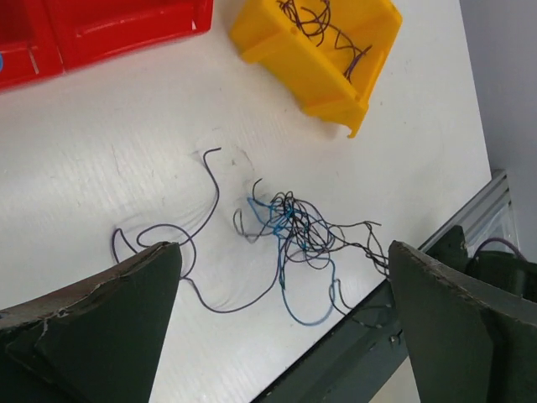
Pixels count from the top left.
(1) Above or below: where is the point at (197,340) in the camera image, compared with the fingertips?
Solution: The point at (197,340) appears below the fingertips in the camera image.
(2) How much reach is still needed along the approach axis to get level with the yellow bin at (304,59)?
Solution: 22.2 centimeters more.
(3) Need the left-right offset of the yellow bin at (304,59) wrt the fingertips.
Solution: Roughly 1.6 centimeters to the right for the yellow bin at (304,59).
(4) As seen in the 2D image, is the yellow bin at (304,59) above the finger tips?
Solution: Yes.
